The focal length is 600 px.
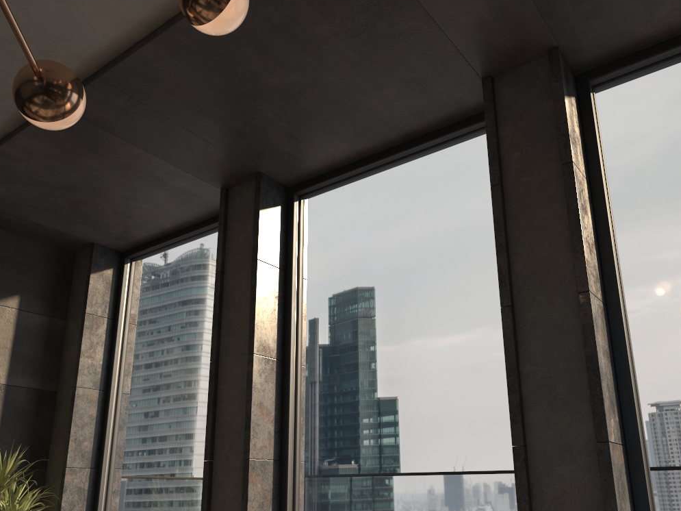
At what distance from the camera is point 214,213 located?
14.9 ft

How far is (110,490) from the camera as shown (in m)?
4.45

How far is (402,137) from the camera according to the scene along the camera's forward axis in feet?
11.8

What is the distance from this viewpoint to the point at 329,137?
3609mm

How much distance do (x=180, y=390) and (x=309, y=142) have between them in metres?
2.00

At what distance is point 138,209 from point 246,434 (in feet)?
6.51

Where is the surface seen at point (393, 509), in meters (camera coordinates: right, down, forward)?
(0.27, 1.30, 3.00)

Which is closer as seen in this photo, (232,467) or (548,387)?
(548,387)

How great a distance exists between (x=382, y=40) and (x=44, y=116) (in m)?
1.65

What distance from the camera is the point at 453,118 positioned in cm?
344

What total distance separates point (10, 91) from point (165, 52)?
3.24ft

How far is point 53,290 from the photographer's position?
4993 millimetres

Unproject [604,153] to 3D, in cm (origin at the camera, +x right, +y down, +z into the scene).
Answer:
(125, -48, 292)

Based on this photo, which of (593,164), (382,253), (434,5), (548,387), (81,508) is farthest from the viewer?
(81,508)

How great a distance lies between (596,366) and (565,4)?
1.54 metres

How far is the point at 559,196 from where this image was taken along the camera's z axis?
2702 millimetres

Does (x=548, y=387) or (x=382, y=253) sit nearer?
(x=548, y=387)

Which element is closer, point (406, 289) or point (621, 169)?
point (621, 169)

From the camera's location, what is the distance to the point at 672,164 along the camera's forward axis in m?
2.71

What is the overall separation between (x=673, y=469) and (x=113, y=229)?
13.5 feet

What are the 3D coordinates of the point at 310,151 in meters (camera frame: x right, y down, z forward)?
(-0.18, -0.63, 3.75)

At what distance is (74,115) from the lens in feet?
5.80

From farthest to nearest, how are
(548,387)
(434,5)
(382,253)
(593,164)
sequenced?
(382,253) → (593,164) → (434,5) → (548,387)
